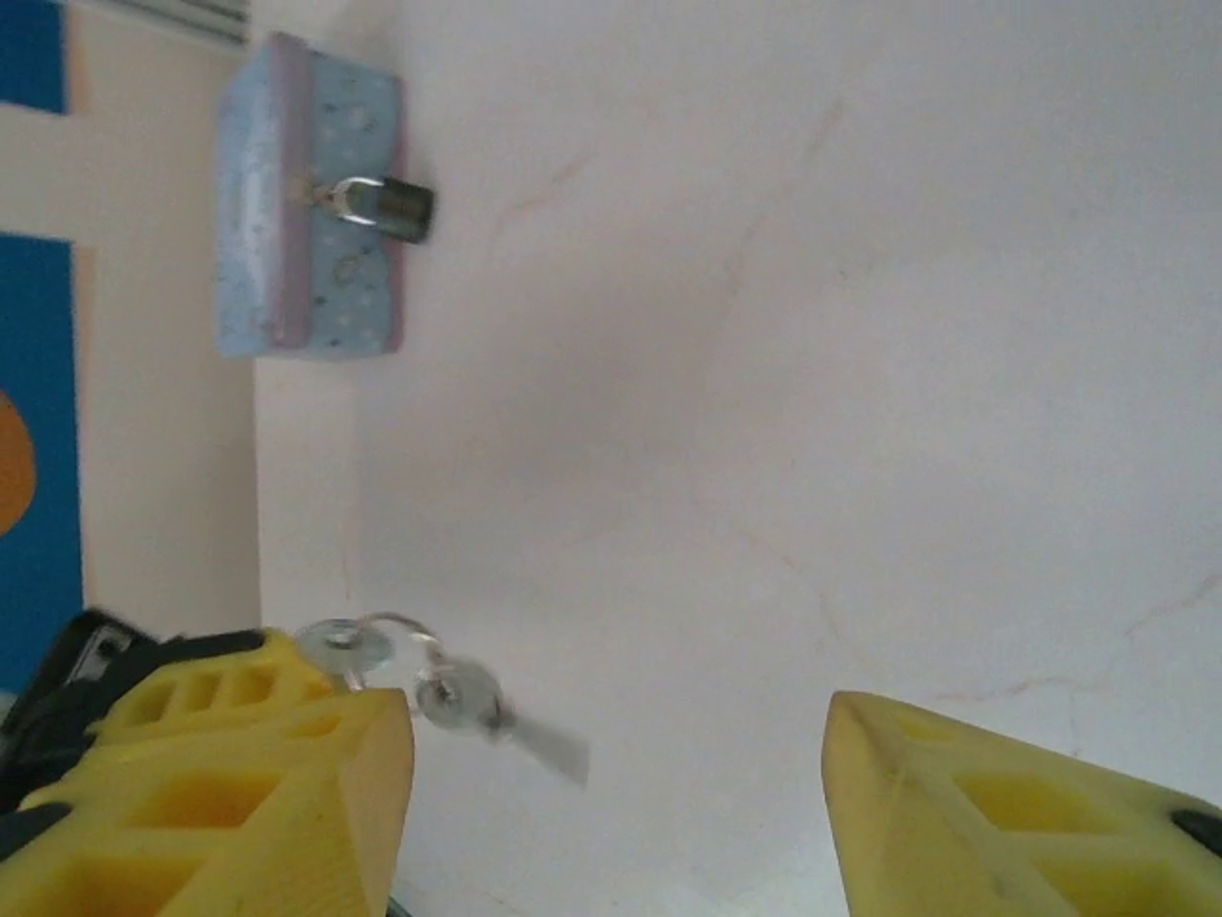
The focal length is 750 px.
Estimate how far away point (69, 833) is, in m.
0.060
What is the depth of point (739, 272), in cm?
26.7
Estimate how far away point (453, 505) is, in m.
0.420
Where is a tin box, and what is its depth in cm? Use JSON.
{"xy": [289, 213], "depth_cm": 41.0}
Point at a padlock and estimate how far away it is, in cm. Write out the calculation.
Position in the image: (392, 203)
Edges: (332, 187), (430, 220)
Span in the image = √((430 - 332)² + (220 - 187)²) = 103 px
Actual span ≈ 5.8 cm
Depth = focal length · actual span / span in the image = 750 · 5.8 / 103 = 42.2 cm
